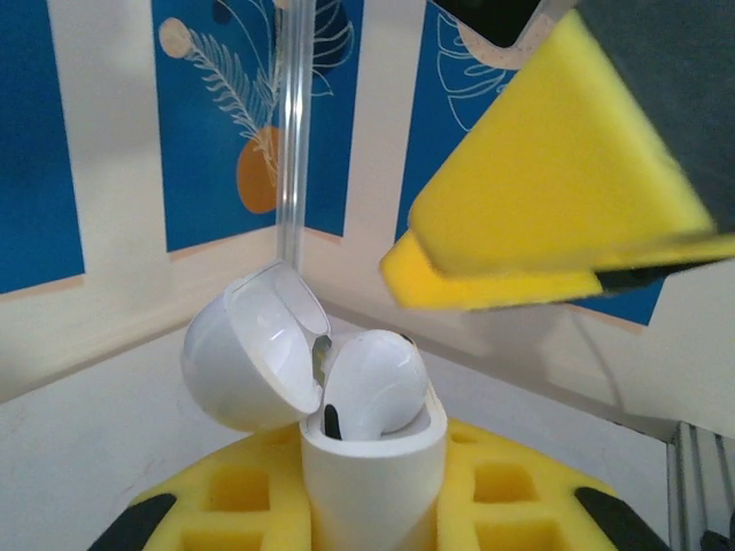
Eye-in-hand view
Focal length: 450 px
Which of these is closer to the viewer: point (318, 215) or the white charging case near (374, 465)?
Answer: white charging case near (374, 465)
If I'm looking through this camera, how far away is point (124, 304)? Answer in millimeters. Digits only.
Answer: 665
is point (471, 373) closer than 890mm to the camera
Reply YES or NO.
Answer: YES
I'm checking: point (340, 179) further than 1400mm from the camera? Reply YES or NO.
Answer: NO
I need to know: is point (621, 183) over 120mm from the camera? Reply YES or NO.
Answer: NO
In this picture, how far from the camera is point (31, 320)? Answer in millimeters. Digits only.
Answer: 560
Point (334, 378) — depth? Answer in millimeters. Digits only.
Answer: 65
